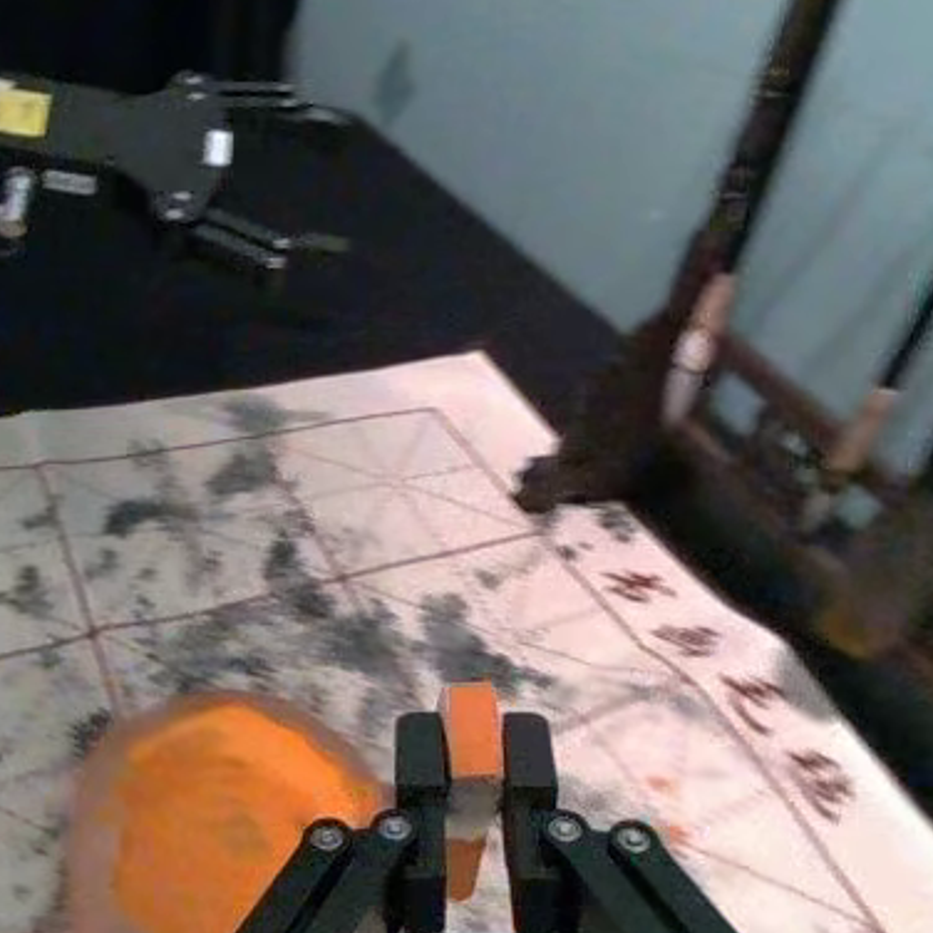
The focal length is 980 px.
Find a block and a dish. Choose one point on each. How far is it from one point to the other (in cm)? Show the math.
Block: at (475, 772), depth ~ 14.7 cm
Dish: at (214, 834), depth ~ 28.0 cm
Offset across the image ~ 9.4 cm
Depth offset = 28.0 - 14.7 = 13.3 cm
Straight-line distance = sqrt(offset across the image**2 + depth offset**2) = sqrt(9.4**2 + 13.3**2) = 16.3 cm
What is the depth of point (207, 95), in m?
0.402
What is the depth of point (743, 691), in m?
0.367
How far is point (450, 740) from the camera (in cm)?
15.0
